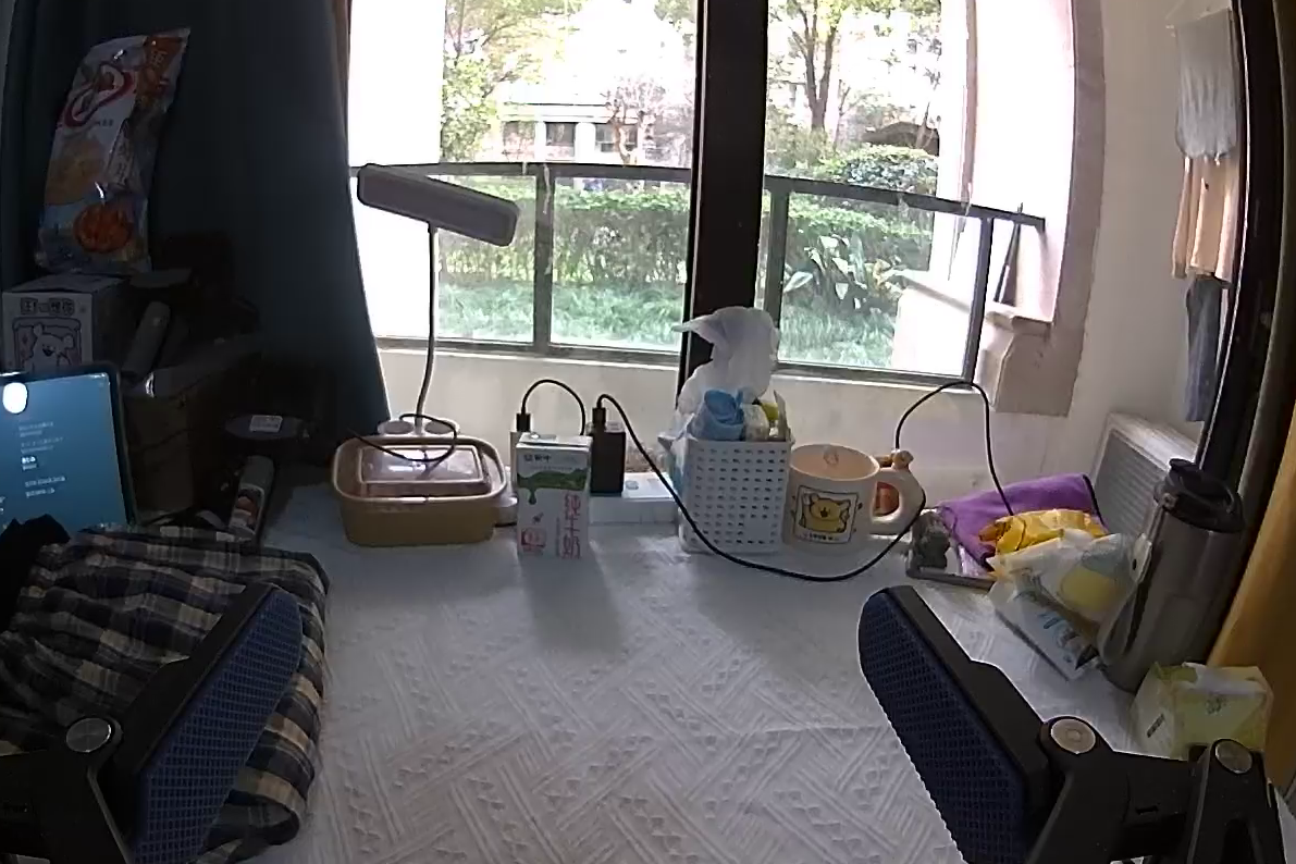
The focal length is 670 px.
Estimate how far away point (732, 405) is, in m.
0.589
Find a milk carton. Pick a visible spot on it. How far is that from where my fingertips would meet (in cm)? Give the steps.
Where the fingertips would meet: at (586, 580), depth ≈ 12.9 cm
Milk carton: at (553, 467), depth ≈ 58.9 cm
Forward = object depth - fingertip depth = 58.9 - 12.9 = 46.0 cm
Right of the fingertips ≈ -2.5 cm
Down from the fingertips ≈ 2.7 cm
Straight-line distance = sqrt(forward^2 + right^2 + down^2) = sqrt(46.0^2 + (-2.5)^2 + 2.7^2) = 46.1 cm
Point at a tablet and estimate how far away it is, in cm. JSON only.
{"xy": [15, 446], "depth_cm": 46.1}
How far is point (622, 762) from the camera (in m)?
0.372
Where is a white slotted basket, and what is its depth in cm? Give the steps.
Pixel: (735, 481)
Edges: (679, 489), (785, 498)
Span in pixels = sqrt((785 - 679)^2 + (498 - 489)^2) = 106 px
True span ≈ 10.0 cm
Depth = focal length * true span / span in pixels = 670 * 10.0 / 106 = 63.2 cm
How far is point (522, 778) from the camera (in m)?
0.354
